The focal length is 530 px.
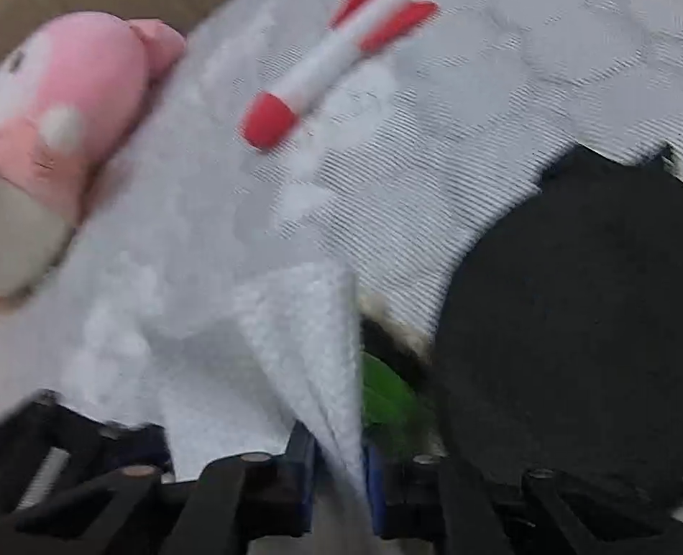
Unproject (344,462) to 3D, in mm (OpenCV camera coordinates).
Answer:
(1, 42, 118)

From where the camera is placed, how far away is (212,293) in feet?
1.082

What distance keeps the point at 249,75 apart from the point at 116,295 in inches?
10.12

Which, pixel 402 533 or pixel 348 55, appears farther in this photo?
pixel 348 55

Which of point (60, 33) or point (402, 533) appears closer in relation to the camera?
point (402, 533)

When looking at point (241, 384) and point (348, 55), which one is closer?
point (241, 384)

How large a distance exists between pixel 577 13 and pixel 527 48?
4.4 cm

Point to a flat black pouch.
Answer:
(589, 329)

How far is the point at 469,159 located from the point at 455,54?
105mm

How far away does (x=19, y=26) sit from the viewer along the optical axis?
2.618 feet

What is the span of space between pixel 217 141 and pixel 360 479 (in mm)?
398

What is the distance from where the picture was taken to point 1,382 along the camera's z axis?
483 millimetres

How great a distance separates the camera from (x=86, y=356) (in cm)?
38.7

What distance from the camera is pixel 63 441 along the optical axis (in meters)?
0.147

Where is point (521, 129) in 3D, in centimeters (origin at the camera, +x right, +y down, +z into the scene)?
(9.1, -7.6, 25.5)

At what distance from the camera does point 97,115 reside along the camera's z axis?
563 millimetres

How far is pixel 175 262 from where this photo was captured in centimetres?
38.2

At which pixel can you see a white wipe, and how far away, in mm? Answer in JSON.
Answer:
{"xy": [294, 358], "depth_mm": 129}

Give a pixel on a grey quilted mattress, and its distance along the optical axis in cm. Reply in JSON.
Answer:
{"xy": [589, 27], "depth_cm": 26.8}

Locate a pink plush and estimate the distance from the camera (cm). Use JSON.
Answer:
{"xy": [49, 113], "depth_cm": 48.0}

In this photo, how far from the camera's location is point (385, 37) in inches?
14.62
